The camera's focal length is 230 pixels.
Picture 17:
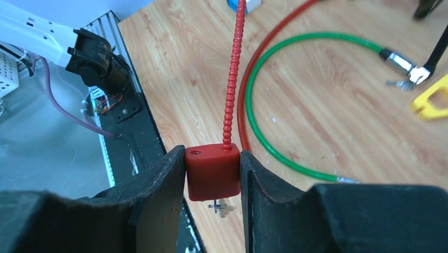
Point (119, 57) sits 55.3 cm from the camera.
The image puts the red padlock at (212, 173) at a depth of 13.4 cm.
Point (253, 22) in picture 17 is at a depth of 52.3 cm.
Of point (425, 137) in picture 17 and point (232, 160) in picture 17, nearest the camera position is point (232, 160) in picture 17.
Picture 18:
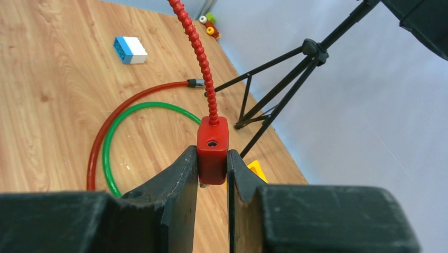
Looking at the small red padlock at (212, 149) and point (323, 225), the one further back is the small red padlock at (212, 149).
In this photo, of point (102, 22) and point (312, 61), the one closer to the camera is point (312, 61).
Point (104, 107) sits 46.8 cm from the camera.
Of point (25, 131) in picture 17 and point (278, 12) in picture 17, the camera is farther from point (25, 131) in picture 17.
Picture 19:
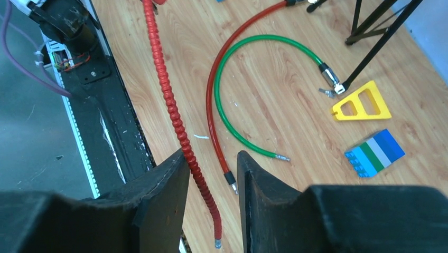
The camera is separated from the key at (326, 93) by 52.7 cm.
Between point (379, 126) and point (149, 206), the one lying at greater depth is point (379, 126).
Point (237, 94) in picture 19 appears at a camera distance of 51.9 cm.
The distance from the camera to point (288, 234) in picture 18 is 3.1 cm.
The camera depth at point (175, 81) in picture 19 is 52.1 cm.
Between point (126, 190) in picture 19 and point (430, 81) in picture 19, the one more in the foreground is point (126, 190) in picture 19.
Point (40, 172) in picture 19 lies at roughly 46.2 cm from the camera.
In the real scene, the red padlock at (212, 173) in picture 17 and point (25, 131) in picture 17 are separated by 69.0 cm, point to point.
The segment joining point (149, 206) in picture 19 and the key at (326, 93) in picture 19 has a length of 54.1 cm.
